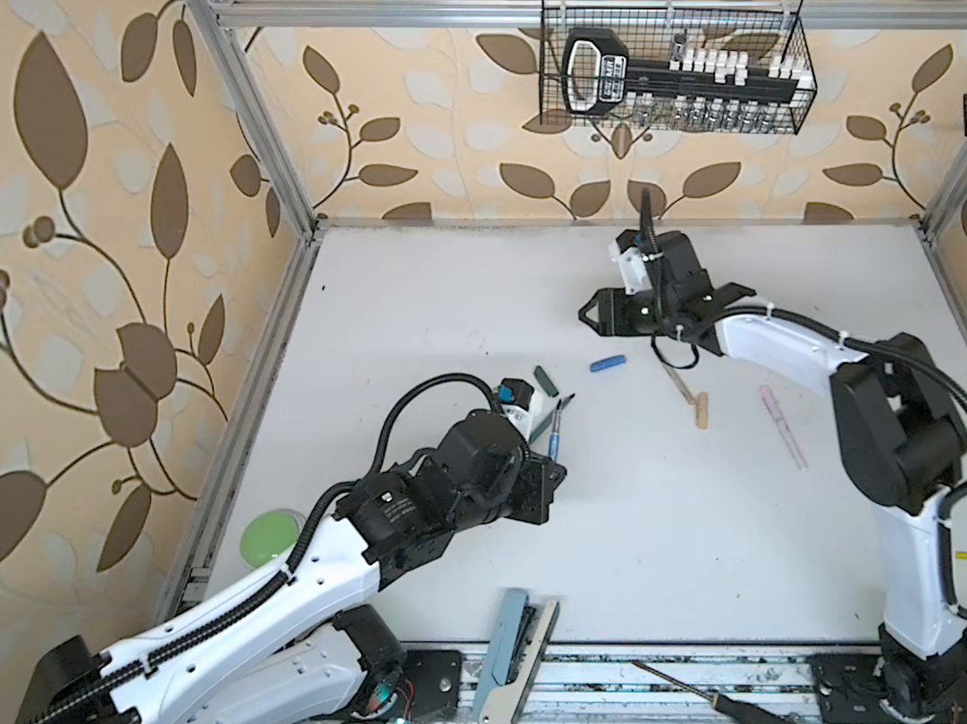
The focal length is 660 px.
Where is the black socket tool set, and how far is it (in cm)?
(598, 72), 84.8 cm
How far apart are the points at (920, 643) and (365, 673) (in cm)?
53.3
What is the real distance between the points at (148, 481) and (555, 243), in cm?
71.2
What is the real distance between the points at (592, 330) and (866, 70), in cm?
58.6
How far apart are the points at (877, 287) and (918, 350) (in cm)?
60.8
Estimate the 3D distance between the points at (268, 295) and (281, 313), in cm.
5.1
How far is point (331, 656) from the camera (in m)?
0.620
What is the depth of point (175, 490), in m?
0.892
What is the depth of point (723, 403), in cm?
98.3
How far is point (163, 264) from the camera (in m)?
0.872
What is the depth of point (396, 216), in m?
1.258
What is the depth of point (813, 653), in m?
0.776
